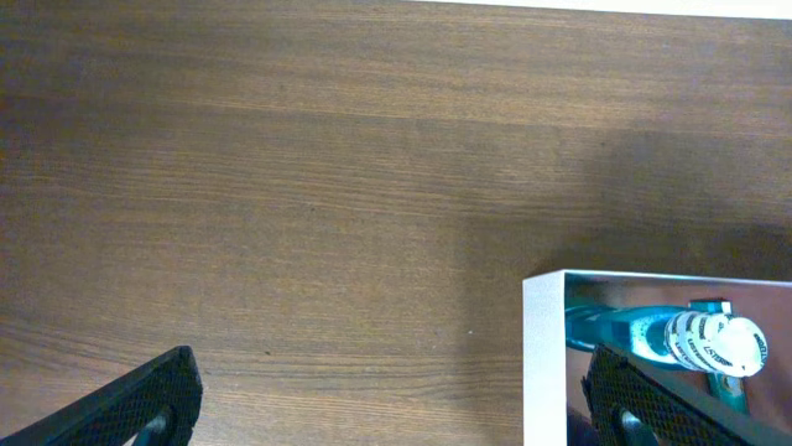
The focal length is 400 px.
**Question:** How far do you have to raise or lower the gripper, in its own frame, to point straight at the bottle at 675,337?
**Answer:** Down: 89 mm.

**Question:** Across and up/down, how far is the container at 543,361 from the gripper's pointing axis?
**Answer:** Right: 117 mm, down: 165 mm.

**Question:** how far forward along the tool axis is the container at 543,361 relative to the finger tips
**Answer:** Approximately 167 mm.

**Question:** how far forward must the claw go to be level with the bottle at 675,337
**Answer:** Approximately 109 mm.

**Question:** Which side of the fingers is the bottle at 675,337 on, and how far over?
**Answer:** Right: 162 mm.

